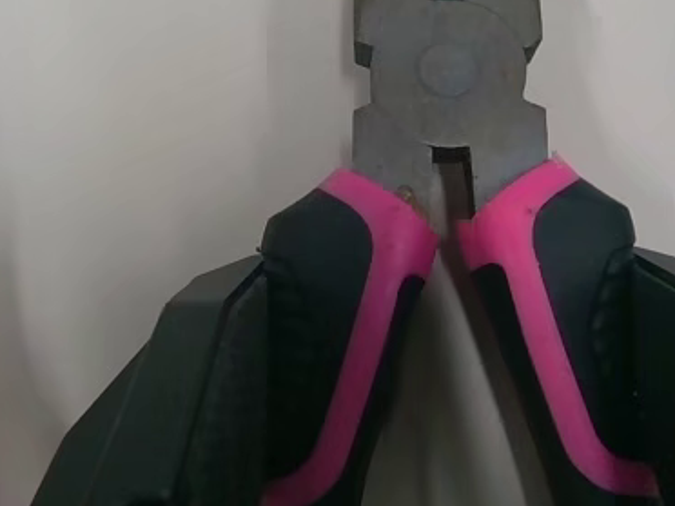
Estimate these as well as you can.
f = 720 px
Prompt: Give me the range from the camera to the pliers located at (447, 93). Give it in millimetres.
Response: about 102 millimetres

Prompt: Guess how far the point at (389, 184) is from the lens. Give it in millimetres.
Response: about 100 millimetres

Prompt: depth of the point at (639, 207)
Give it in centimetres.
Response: about 9.6 centimetres

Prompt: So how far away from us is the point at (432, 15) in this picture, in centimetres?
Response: about 10.5 centimetres

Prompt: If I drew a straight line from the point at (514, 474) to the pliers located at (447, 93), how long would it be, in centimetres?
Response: about 5.3 centimetres

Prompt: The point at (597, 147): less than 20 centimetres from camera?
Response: yes

